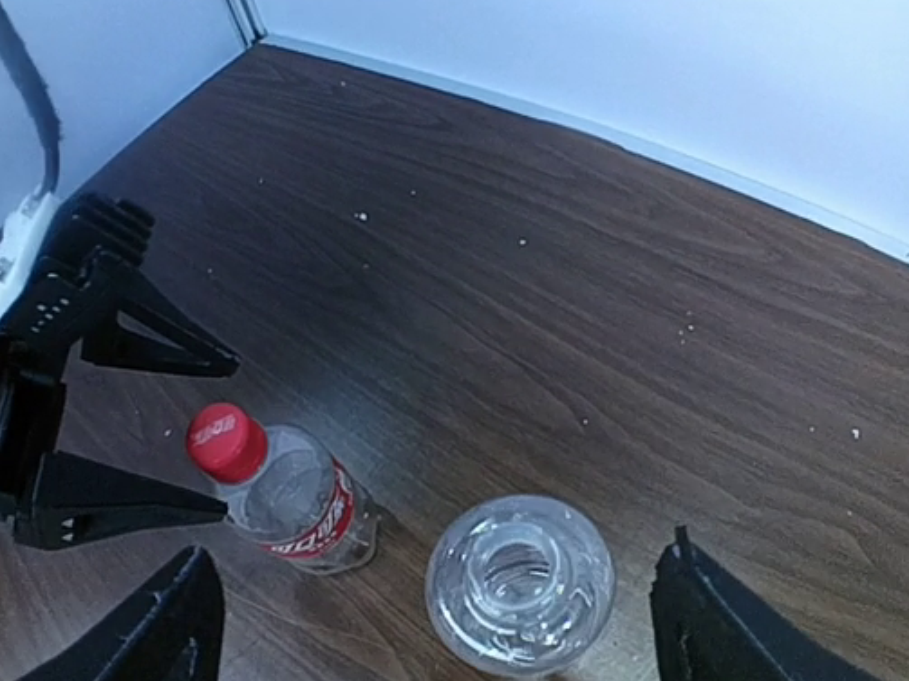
Query: Does the red cap at [224, 438] fall inside the right half of the frame?
Result: no
Query: If you cut the picture in two and binned the half with the red cap at [224, 438], which half, left or right, did you bin?
Result: left
